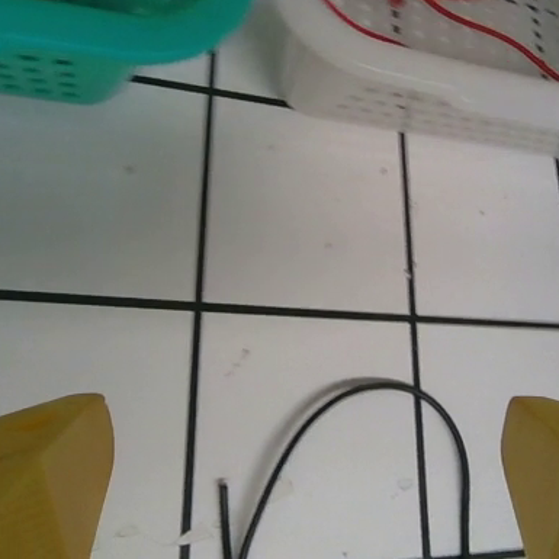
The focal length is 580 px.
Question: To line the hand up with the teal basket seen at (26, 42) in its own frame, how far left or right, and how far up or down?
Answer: left 68 mm and up 48 mm

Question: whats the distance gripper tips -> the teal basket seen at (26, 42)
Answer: 111 mm

